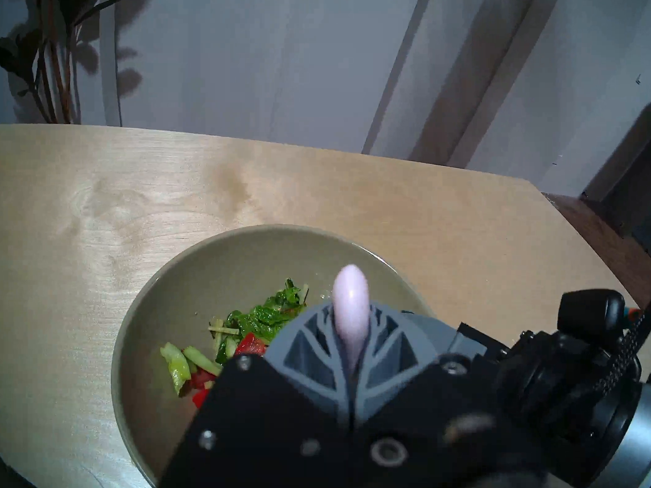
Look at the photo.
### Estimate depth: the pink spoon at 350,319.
about 10.5 cm

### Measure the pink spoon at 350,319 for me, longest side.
about 3.7 cm

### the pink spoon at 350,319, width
about 1.3 cm

